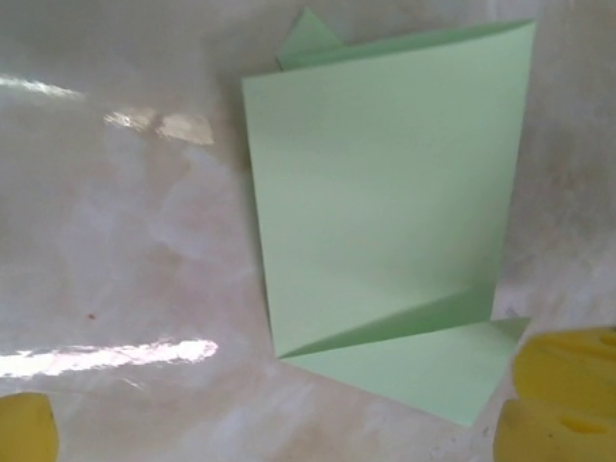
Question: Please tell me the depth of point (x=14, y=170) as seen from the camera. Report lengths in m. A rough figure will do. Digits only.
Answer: 0.11

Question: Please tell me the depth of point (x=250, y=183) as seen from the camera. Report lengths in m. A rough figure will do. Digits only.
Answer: 0.15

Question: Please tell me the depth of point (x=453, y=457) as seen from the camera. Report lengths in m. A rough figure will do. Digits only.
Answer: 0.28

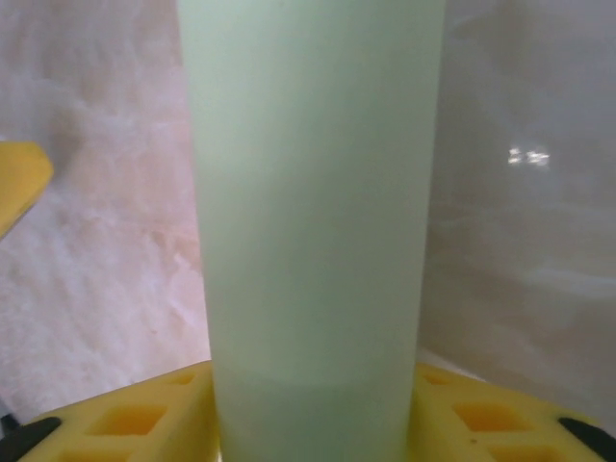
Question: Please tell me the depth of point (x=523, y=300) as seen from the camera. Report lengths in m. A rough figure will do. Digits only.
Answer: 0.09

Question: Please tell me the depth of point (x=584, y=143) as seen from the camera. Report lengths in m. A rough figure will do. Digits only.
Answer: 0.07

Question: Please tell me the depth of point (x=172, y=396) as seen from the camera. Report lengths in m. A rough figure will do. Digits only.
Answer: 0.07

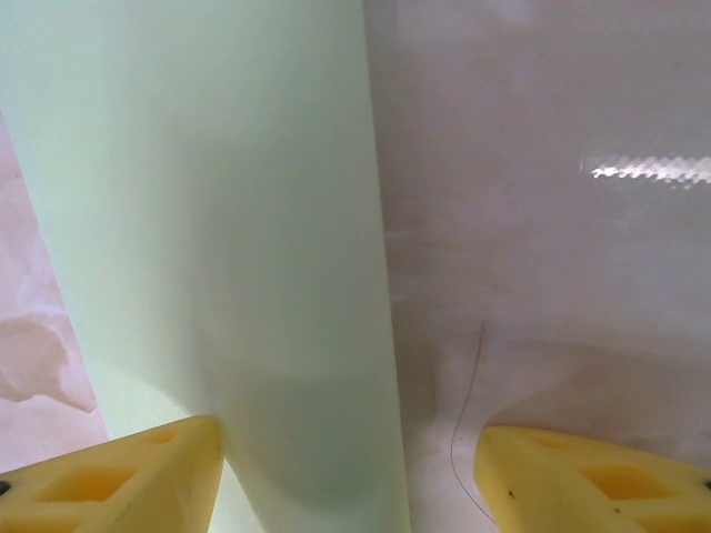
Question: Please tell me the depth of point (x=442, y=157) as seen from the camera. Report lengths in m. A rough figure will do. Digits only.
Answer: 0.07

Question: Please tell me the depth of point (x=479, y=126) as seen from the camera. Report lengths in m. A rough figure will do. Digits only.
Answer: 0.07

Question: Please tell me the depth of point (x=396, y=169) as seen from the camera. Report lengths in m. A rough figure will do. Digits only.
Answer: 0.07

